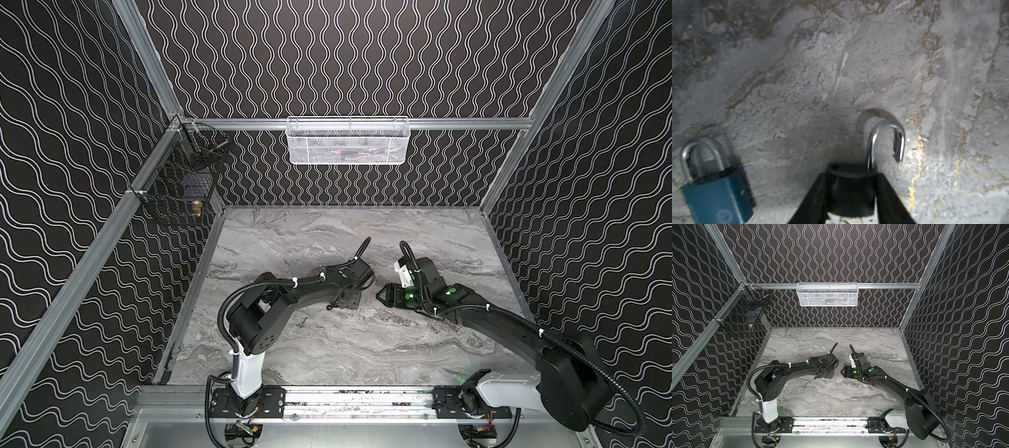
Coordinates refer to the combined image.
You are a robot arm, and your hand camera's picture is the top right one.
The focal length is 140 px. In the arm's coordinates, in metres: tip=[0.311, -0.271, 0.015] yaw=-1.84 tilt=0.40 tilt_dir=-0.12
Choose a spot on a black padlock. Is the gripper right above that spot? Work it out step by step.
Black padlock: pixel (850, 193)
Going straight down, the gripper lands at: (850, 184)
Offset right in the image ≈ 0.000 m
Offset up in the image ≈ 0.002 m
Image right, in the arm's axes = (cos(yaw), sin(yaw)) = (cos(-1.84), sin(-1.84)) = (-0.266, -0.964)
Image up, in the arm's axes = (-sin(yaw), cos(yaw)) = (0.964, -0.266)
Move = offset right × image right + offset up × image up = 0.000 × (-0.266, -0.964) + 0.002 × (0.964, -0.266) = (0.002, -0.001) m
Target = tip + move = (0.311, -0.271) + (0.002, -0.001) = (0.313, -0.272) m
Length of the move = √(0.002² + (-0.001)²) = 0.002 m
Lined up (within 0.02 m)? 0.002 < 0.02, so yes
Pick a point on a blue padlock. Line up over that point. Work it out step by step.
Blue padlock: pixel (718, 202)
Going straight down, the gripper lands at: (850, 184)
Offset right in the image ≈ -0.087 m
Offset up in the image ≈ -0.009 m
Image right, in the arm's axes = (cos(yaw), sin(yaw)) = (cos(-1.84), sin(-1.84)) = (-0.266, -0.964)
Image up, in the arm's axes = (-sin(yaw), cos(yaw)) = (0.964, -0.266)
Move = offset right × image right + offset up × image up = -0.087 × (-0.266, -0.964) + (-0.009) × (0.964, -0.266) = (0.014, 0.086) m
Target = tip + move = (0.311, -0.271) + (0.014, 0.086) = (0.325, -0.185) m
Length of the move = √(0.014² + 0.086²) = 0.087 m
Already lined up (within 0.02 m)? 0.087 ≥ 0.02, so no
